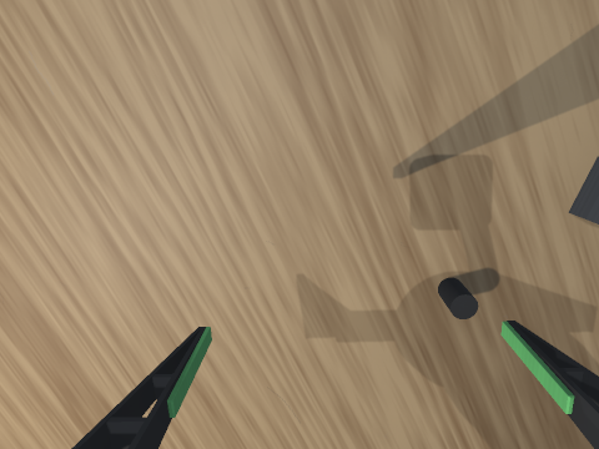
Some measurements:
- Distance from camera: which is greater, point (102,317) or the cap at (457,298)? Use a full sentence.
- Measured from the camera, the farther of point (102,317) and the cap at (457,298) is point (102,317).
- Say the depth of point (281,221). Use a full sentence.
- Relative to the camera, point (281,221) sits at a depth of 0.259 m.
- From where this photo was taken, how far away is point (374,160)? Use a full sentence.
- From the lens, point (374,160) is about 0.246 m away.
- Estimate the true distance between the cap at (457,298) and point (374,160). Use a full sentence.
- The distance separating the cap at (457,298) and point (374,160) is roughly 0.097 m.
